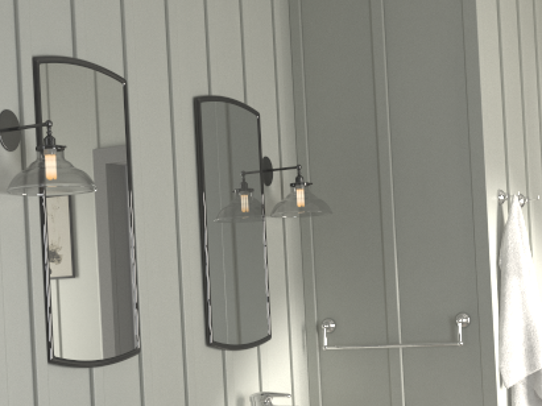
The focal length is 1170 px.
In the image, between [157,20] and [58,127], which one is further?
[157,20]

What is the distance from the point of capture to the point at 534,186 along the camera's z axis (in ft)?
15.7

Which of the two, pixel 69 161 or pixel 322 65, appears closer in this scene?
pixel 69 161

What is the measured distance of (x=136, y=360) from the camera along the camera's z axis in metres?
3.52

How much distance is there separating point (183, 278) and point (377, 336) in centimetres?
95

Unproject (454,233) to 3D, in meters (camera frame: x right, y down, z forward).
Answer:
(0.67, 0.11, 4.25)

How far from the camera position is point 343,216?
4.47 metres

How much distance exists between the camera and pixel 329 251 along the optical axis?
4.49m

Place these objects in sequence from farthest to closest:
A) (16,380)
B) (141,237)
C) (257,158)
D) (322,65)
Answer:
(322,65), (257,158), (141,237), (16,380)

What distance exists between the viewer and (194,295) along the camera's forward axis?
3.84 metres

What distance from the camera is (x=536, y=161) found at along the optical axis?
482 centimetres

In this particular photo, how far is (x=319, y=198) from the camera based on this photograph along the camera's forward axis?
452 cm

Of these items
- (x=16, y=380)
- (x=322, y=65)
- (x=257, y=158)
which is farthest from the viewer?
(x=322, y=65)

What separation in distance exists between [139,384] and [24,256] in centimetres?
62

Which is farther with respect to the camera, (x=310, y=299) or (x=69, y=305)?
(x=310, y=299)

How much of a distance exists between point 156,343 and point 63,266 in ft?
1.67

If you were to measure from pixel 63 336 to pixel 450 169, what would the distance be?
1.69 meters

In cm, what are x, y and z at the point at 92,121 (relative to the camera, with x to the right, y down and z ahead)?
(-51, -23, 342)

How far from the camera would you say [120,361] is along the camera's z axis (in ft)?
11.2

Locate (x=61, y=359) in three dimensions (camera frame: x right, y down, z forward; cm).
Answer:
(-57, 43, 318)

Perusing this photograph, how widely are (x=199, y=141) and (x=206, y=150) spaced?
5 centimetres

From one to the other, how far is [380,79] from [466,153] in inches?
17.4

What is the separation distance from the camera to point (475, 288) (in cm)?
420
